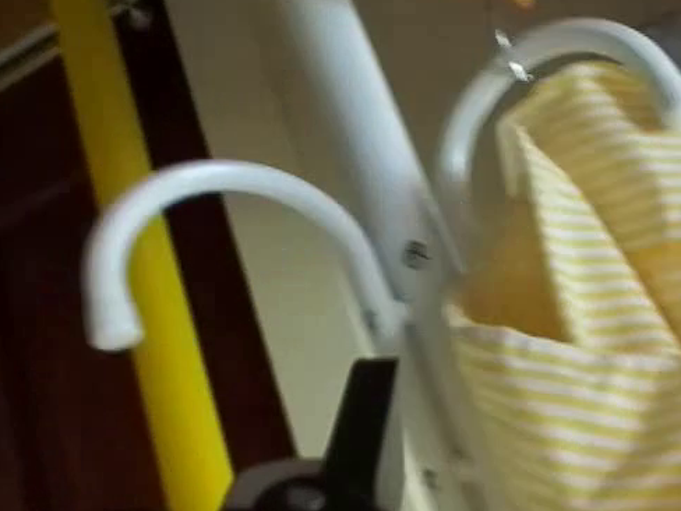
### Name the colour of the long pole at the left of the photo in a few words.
bright yellow

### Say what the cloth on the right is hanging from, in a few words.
a curved white hook

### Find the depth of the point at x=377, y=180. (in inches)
around 19.3 inches

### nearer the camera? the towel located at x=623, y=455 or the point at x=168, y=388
the towel located at x=623, y=455

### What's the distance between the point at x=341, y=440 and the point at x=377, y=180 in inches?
around 14.3 inches

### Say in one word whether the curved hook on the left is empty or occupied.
empty

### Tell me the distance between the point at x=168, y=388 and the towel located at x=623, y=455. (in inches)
around 27.5 inches

